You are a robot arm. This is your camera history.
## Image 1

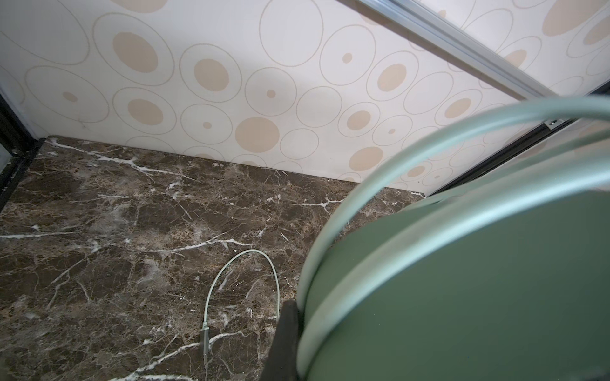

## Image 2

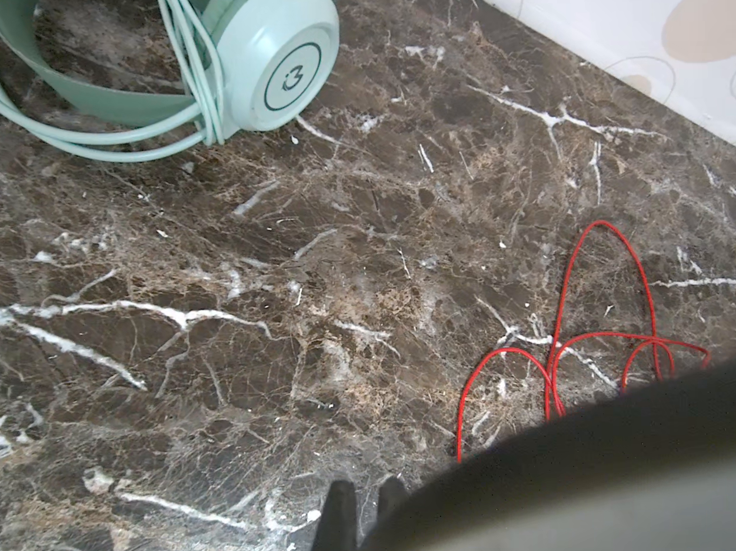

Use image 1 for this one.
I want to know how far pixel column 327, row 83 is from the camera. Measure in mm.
432 mm

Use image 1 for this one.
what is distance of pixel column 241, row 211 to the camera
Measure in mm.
504 mm

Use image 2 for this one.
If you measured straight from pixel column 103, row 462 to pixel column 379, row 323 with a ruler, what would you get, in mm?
202 mm

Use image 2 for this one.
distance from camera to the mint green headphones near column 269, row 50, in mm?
228 mm

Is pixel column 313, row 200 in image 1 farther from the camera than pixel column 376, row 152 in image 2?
yes

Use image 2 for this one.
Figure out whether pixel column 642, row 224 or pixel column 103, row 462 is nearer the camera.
pixel column 103, row 462

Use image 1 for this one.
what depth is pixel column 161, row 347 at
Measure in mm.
334 mm

